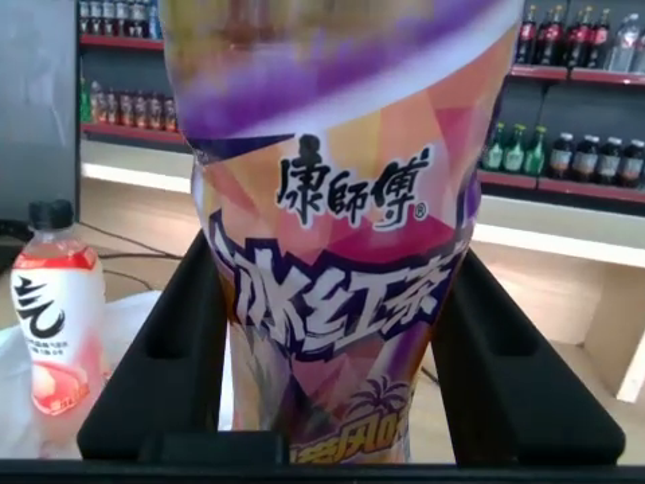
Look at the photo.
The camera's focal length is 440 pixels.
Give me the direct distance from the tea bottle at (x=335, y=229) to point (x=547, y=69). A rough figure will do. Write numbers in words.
One thousand seven hundred fifty-three millimetres.
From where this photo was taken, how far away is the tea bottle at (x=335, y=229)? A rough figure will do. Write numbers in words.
Seventy-two millimetres.
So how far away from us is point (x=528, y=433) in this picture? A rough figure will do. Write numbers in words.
Sixty-seven millimetres.
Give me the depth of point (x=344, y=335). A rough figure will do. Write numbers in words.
Eighty-five millimetres.
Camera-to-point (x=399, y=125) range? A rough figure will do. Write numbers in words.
Sixty-five millimetres.
